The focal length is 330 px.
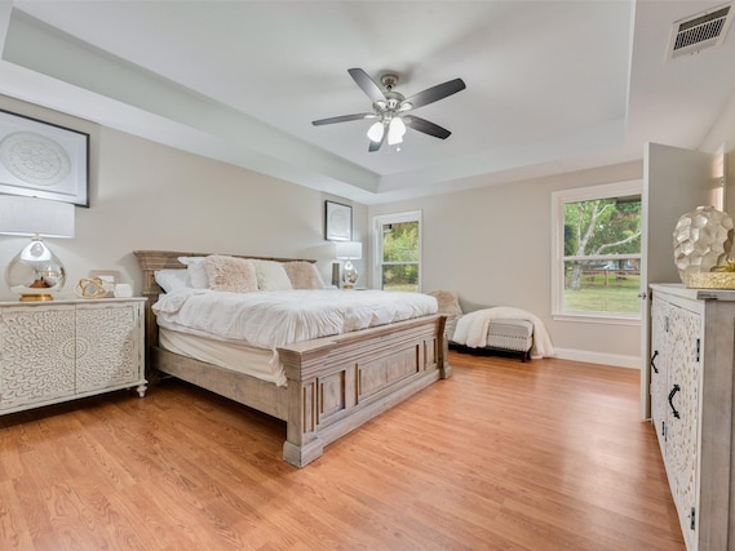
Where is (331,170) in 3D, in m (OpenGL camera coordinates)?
(-0.49, 1.43, -4.51)

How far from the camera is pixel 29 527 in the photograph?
55.5 inches

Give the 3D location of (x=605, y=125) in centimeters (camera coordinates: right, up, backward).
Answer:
(249, 157, -345)

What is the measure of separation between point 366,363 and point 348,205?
3.82 meters

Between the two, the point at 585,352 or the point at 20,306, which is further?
the point at 585,352

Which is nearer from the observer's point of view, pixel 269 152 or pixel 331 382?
pixel 331 382

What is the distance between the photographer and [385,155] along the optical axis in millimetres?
4451

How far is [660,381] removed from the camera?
1832 millimetres

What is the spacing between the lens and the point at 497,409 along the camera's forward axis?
262cm

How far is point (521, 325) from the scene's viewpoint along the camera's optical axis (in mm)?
4047

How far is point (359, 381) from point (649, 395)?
83.2 inches

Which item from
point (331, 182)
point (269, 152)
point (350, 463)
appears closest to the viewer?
point (350, 463)

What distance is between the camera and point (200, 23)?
84.1 inches

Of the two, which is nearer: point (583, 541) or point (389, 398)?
point (583, 541)

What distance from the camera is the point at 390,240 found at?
19.7 ft

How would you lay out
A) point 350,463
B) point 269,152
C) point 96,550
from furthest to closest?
point 269,152, point 350,463, point 96,550

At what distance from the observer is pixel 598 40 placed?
2205 mm

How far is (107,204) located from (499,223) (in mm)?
4593

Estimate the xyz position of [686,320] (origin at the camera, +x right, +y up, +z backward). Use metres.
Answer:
(1.24, -0.18, -1.28)

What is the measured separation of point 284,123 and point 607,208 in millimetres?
3928

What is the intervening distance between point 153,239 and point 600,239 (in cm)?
511

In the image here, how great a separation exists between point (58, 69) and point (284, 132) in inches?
77.2

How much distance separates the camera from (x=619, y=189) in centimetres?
386
